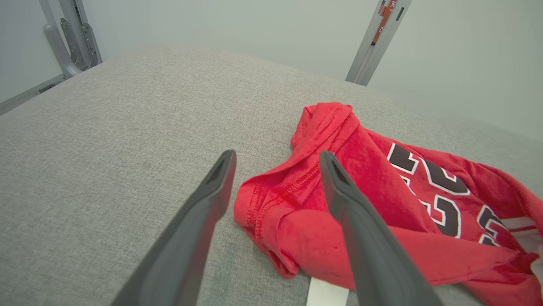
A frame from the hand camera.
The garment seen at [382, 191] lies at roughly 7.0 inches from the camera.
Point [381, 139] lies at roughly 8.7 inches from the camera.
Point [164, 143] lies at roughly 8.1 inches from the camera.
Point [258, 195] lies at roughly 6.5 inches from the camera.
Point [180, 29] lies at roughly 28.4 inches from the camera.
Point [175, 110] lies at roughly 9.6 inches from the camera.
